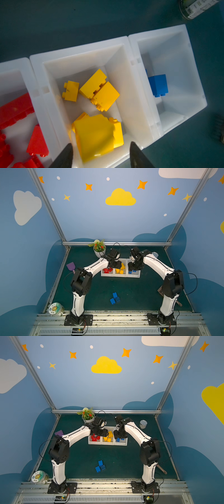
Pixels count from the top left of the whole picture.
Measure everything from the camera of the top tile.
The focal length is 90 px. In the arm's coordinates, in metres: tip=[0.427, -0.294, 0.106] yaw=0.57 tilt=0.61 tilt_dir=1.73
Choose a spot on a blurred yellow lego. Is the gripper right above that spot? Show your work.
Blurred yellow lego: pixel (94, 136)
Where the gripper would land: (93, 135)
Offset right in the picture ≈ 0.001 m
Offset up in the picture ≈ -0.002 m
Picture right, in the arm's axes = (cos(yaw), sin(yaw)) = (cos(0.57), sin(0.57)) = (0.842, 0.540)
Picture up, in the arm's axes = (-sin(yaw), cos(yaw)) = (-0.540, 0.842)
Move = offset right × picture right + offset up × picture up = 0.001 × (0.842, 0.540) + (-0.002) × (-0.540, 0.842) = (0.002, -0.001) m
Goal = tip + move = (0.427, -0.294) + (0.002, -0.001) = (0.429, -0.295) m
Length of the move = √(0.002² + (-0.001)²) = 0.002 m
Lined up (within 0.02 m)? 0.002 < 0.02, so yes
